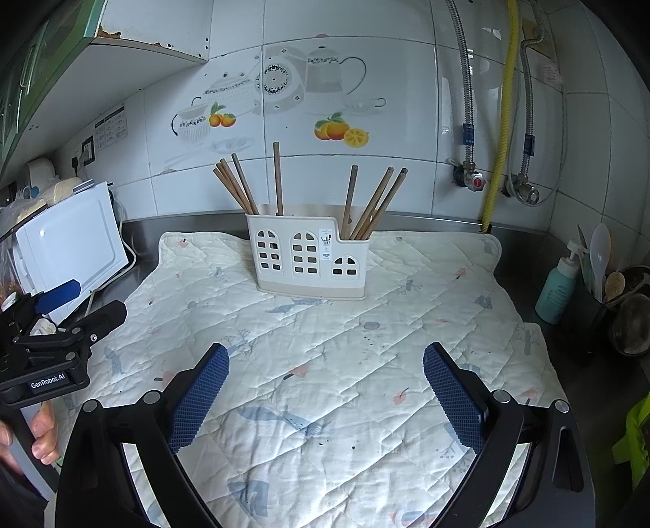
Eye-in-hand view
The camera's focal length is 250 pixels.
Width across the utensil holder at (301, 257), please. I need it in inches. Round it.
Looks like 7 inches.

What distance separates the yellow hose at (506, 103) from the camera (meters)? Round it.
0.27 meters, roughly.

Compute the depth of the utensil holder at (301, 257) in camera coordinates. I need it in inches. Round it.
I'd estimate 15 inches.

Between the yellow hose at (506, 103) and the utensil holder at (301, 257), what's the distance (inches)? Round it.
Best guess: 18 inches.

